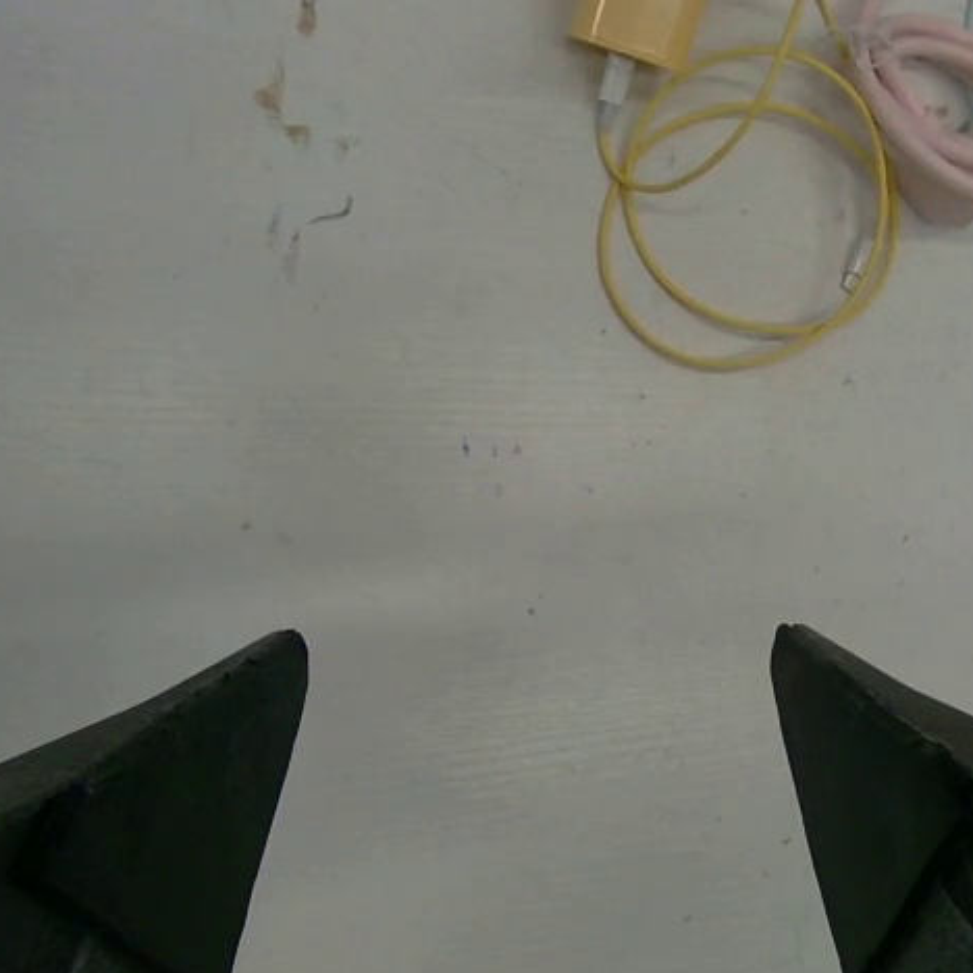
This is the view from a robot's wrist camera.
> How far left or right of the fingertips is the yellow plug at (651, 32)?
0.032 m right
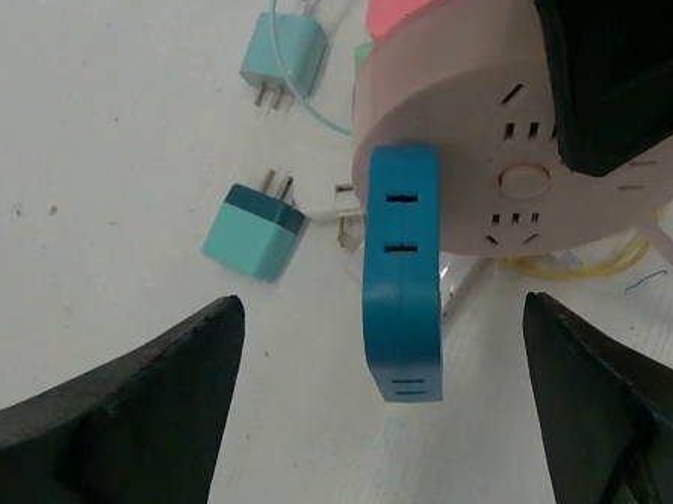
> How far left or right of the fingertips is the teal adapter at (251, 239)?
0.082 m left
